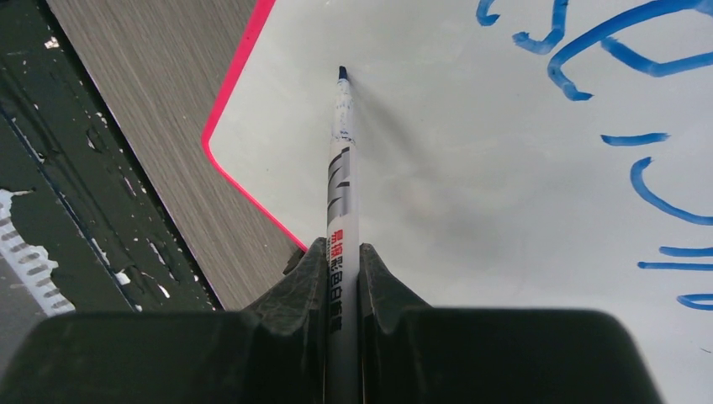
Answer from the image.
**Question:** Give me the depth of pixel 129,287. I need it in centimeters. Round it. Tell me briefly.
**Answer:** The distance from the camera to pixel 129,287 is 30 cm.

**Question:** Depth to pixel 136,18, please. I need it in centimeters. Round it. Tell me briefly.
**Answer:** Measured from the camera, pixel 136,18 is 25 cm away.

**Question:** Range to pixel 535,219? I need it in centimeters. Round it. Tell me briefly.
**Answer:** The depth of pixel 535,219 is 15 cm.

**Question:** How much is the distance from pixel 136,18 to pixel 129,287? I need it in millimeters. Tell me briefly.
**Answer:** The 3D distance between pixel 136,18 and pixel 129,287 comes to 205 mm.

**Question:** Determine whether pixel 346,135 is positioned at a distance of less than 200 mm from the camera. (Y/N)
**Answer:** Y

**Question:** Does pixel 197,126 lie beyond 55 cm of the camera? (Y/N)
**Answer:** N

